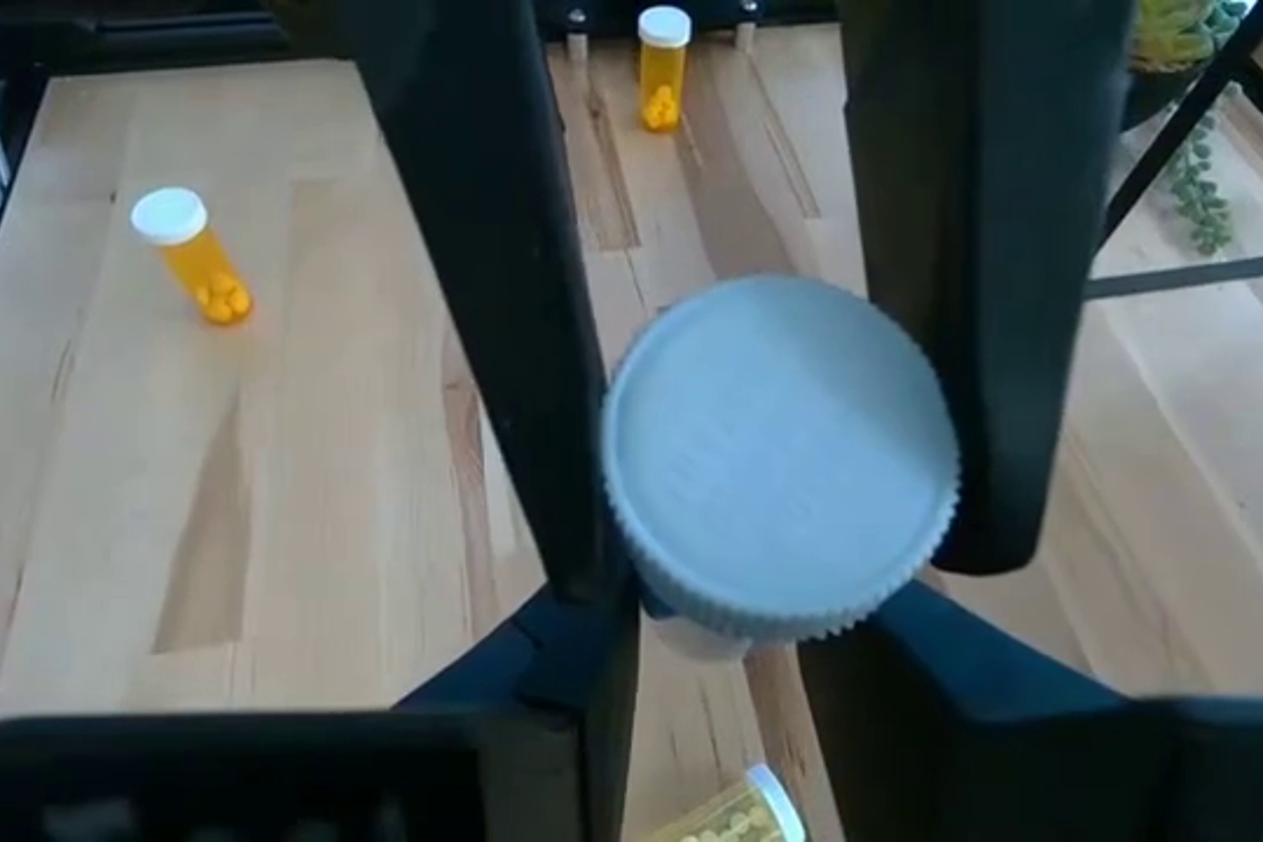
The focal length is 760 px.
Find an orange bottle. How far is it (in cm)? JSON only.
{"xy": [197, 253], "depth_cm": 31.5}
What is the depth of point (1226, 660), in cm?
29.3
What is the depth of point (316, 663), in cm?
27.5
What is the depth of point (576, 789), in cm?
5.9
